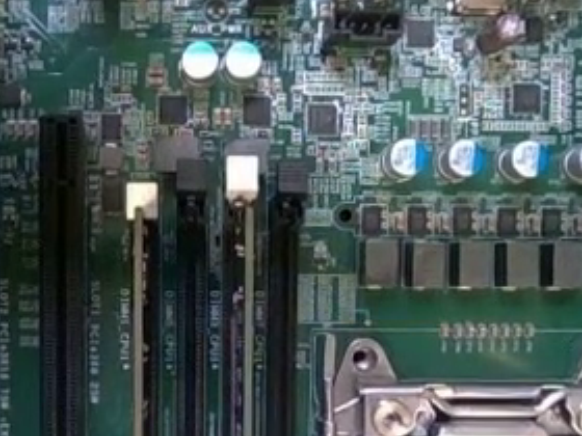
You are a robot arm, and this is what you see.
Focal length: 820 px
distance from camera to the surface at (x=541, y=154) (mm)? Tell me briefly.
188 mm from the camera.
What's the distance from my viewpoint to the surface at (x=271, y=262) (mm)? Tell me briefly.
The depth is 183 mm.
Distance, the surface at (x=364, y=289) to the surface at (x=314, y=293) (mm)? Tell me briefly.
I'd say 11 mm.
